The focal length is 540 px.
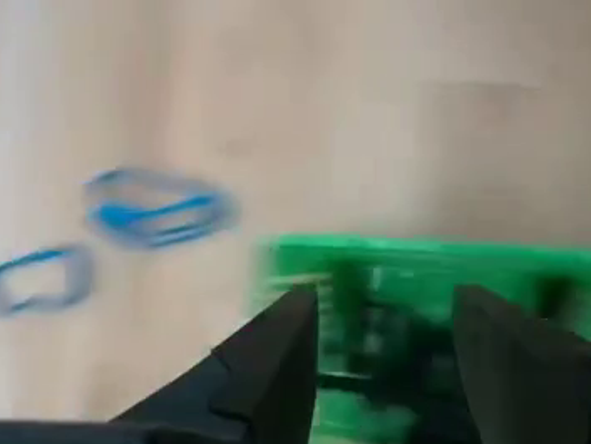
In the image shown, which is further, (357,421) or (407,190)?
(407,190)

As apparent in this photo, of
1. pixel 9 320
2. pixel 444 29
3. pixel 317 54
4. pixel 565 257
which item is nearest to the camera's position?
pixel 565 257

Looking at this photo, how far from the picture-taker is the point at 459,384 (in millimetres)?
234

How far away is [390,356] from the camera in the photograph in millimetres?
241

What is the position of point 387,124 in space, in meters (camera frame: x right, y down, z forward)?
(0.047, -0.049, 0.270)

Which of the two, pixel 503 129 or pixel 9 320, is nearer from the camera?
pixel 503 129

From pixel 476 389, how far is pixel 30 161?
1.046 feet

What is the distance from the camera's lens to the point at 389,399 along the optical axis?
0.238m

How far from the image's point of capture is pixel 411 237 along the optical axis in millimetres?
265

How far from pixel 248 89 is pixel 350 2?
7.0cm

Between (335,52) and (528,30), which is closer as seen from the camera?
(528,30)

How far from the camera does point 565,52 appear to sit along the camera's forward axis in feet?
0.800

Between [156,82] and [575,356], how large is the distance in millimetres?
285

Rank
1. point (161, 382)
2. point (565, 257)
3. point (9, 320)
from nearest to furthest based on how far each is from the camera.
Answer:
point (565, 257) < point (161, 382) < point (9, 320)

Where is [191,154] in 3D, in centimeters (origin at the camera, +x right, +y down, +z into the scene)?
(-5.7, -3.7, 30.5)

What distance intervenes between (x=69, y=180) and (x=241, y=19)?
0.139 metres

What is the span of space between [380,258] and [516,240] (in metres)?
0.066

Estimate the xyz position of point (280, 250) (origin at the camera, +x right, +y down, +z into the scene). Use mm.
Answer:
(-7, 15, 286)

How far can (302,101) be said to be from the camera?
28.5 centimetres

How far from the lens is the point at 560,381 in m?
0.065

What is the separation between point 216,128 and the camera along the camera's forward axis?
0.987 ft

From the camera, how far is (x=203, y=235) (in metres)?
0.302

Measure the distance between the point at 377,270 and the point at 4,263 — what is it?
23.6 centimetres
